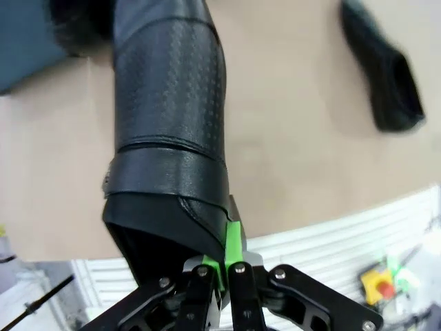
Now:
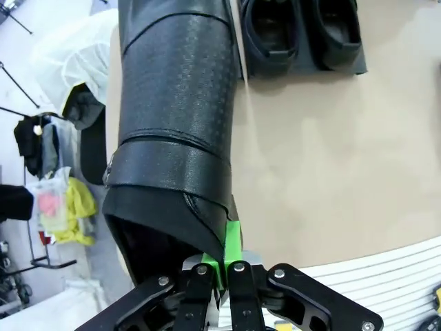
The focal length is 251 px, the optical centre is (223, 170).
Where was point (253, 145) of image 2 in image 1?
[94, 122]
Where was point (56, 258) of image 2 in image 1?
[4, 251]
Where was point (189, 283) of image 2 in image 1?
on the gripper
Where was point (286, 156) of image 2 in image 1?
hidden
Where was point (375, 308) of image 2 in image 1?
hidden
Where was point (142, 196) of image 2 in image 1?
on the gripper
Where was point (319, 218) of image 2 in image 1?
hidden
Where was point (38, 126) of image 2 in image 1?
out of view
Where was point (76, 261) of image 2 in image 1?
hidden
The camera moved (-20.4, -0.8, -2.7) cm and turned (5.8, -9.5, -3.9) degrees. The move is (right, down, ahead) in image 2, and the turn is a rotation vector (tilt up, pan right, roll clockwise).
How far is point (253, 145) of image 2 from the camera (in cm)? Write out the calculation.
Same point in image 1: (94, 122)
Lens distortion: too large to triangulate
Estimated depth ≈ 45.0 cm
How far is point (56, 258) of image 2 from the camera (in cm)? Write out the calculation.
Same point in image 1: (4, 251)
Lens distortion: too large to triangulate
Estimated depth ≈ 142.5 cm
